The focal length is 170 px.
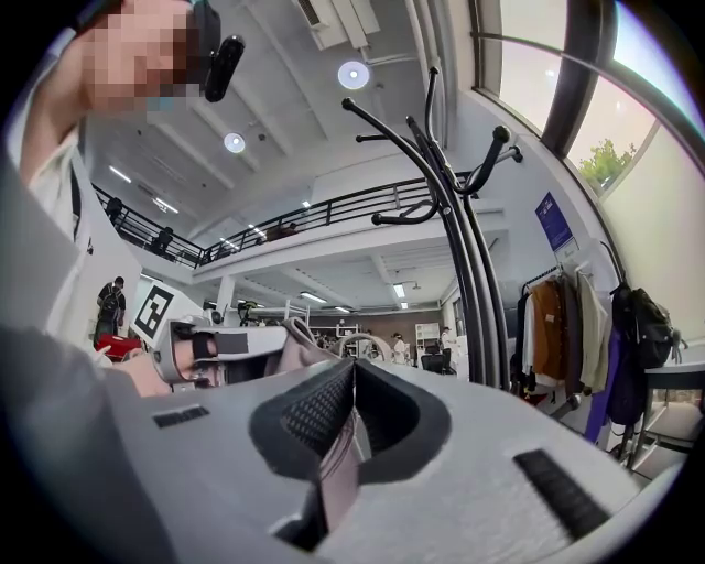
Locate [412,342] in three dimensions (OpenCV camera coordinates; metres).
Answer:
(2.039, 2.266, 5.316)

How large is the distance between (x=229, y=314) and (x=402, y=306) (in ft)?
16.577

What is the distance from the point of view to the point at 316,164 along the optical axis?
12.335 feet

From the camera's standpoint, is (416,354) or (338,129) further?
(416,354)

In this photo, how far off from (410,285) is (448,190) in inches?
144.18

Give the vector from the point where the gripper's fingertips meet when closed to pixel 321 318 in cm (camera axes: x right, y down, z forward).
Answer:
(-119.0, 154.3, 592.7)

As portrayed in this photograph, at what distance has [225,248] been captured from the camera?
445.0cm

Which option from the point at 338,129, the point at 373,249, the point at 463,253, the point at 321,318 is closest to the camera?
the point at 463,253

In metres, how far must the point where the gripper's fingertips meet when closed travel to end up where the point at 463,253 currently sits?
0.202

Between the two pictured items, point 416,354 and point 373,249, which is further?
point 416,354

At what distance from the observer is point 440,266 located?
3.365 m

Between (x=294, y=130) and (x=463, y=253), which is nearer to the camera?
(x=463, y=253)

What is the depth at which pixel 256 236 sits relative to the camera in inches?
152.68

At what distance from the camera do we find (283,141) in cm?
365.3

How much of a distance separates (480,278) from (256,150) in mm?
6032

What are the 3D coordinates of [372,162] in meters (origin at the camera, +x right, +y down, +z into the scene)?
(0.439, -2.538, 3.277)

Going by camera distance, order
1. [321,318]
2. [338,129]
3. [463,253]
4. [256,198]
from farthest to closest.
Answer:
1. [321,318]
2. [256,198]
3. [338,129]
4. [463,253]

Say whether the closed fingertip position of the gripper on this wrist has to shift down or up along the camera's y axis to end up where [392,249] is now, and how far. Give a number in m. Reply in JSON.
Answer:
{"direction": "up", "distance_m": 0.435}

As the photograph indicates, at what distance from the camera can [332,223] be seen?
116.32 inches

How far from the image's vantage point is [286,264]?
112.90 inches

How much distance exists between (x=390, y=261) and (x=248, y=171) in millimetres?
5413

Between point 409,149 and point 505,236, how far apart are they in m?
2.505

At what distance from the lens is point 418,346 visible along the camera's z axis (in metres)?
5.235

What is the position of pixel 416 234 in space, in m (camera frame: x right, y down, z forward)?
(0.840, -0.556, 2.077)

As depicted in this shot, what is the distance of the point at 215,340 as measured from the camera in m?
0.120

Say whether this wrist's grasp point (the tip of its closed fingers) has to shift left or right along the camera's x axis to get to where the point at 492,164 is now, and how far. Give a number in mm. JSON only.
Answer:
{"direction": "right", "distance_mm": 179}

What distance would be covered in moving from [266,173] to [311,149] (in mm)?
1659
